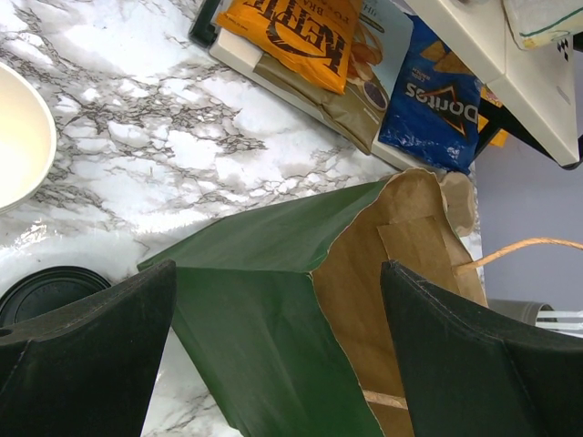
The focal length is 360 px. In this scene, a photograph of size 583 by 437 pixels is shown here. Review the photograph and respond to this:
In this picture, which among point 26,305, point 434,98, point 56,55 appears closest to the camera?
point 26,305

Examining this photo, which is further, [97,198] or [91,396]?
[97,198]

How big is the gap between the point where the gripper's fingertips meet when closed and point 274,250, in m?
0.040

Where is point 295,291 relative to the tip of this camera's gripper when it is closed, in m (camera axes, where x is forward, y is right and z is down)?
(0.006, 0.007, 0.011)

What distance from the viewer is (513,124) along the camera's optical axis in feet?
1.932

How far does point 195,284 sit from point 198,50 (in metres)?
0.300

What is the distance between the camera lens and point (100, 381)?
9.0 cm

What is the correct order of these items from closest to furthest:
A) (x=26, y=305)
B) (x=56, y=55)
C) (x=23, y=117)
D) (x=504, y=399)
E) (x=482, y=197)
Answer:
(x=504, y=399), (x=23, y=117), (x=26, y=305), (x=56, y=55), (x=482, y=197)

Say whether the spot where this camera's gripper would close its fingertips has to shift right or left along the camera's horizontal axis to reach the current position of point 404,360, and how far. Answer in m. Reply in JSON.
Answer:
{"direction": "right", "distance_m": 0.044}

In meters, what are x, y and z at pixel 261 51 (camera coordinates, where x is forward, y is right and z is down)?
(0.429, -0.039, -0.207)

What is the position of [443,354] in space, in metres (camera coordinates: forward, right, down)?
(0.088, 0.037, 0.033)

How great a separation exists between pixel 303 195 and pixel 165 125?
19.9 centimetres

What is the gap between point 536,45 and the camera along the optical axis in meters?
0.399

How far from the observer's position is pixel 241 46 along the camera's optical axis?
41.6 cm

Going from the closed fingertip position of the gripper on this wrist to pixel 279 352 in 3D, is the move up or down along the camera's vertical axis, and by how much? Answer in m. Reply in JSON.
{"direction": "down", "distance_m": 0.053}

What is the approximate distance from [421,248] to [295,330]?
109mm

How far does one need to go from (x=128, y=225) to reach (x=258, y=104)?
0.223m

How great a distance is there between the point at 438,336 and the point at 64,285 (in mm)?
309

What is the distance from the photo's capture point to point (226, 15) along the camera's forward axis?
390mm

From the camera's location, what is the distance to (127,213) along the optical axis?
35.3cm

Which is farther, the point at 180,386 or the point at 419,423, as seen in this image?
the point at 180,386

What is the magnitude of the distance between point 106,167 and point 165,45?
0.155m

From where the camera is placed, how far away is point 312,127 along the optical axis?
0.513 m

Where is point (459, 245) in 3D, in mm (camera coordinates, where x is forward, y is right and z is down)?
(222, 104, 14)

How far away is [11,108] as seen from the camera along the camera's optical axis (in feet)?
0.636

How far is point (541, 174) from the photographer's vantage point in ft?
2.364
